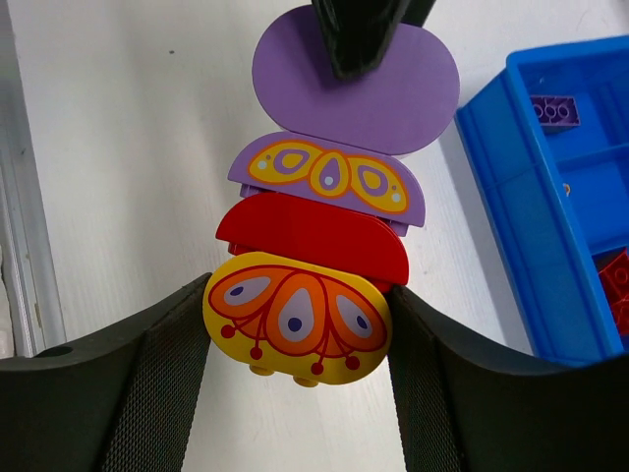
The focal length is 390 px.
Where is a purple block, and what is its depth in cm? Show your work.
Position in the image: (394, 110)
Edges: (254, 61), (457, 101)
Span in the image = sqrt((457 - 254)**2 + (101 - 61)**2) = 207 px
Physical span ~ 6.2 cm
Depth = focal length * physical span / span in the image = 390 * 6.2 / 207 = 11.7 cm
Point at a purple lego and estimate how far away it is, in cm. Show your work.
Position in the image: (557, 113)
Edges: (552, 95), (559, 131)
Span in the image = sqrt((559 - 552)**2 + (131 - 95)**2) = 37 px
Physical span ~ 3.7 cm
Depth = focal length * physical span / span in the image = 390 * 3.7 / 37 = 39.0 cm
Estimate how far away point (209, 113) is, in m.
0.33
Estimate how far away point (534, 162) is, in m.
0.30
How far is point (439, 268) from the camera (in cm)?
35.0
